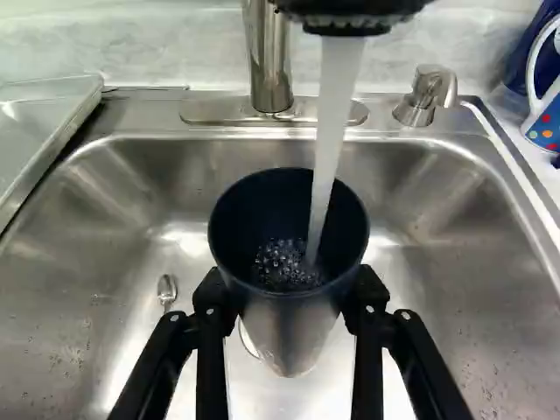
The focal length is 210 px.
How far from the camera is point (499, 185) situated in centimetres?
23.6

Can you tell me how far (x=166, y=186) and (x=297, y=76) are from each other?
27.3 cm

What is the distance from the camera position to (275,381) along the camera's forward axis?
1.026ft

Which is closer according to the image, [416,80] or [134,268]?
[416,80]

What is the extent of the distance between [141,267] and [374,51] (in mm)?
511

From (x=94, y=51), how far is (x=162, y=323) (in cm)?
41.5

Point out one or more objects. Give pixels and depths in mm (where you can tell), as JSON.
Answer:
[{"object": "spoon", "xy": [166, 289], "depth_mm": 366}, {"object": "tray", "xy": [36, 130]}, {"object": "faucet post", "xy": [270, 62], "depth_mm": 212}, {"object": "cup", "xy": [285, 327]}, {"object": "small handle", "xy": [424, 95], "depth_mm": 250}]

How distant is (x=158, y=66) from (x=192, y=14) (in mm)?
93

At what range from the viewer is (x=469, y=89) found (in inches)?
12.52

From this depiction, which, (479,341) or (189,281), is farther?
(189,281)

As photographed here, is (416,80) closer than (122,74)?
Yes

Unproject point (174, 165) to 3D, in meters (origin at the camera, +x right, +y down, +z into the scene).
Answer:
(-0.169, -0.077, 0.311)

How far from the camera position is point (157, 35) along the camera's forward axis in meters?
0.284

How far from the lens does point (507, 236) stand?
0.223 metres

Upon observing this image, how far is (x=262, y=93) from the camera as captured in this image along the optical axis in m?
0.250

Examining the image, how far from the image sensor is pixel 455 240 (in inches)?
11.53

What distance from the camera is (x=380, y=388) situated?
0.085m

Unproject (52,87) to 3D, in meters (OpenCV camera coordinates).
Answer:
(-0.370, -0.203, 0.312)
